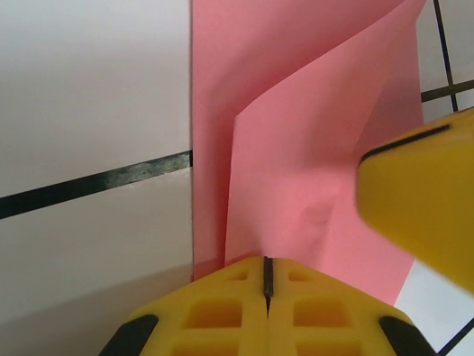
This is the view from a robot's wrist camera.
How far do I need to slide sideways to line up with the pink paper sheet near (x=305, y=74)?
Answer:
About 1.1 cm to the right, I think.
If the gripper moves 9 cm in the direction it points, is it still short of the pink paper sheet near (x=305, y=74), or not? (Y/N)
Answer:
N
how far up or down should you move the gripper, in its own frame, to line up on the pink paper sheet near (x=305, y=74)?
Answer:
Move 4.3 cm up.
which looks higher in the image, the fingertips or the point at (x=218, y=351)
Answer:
In the image, the fingertips appear higher than the point at (x=218, y=351).
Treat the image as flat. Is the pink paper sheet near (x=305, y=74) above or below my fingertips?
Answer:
In the image, the pink paper sheet near (x=305, y=74) is above the fingertips.
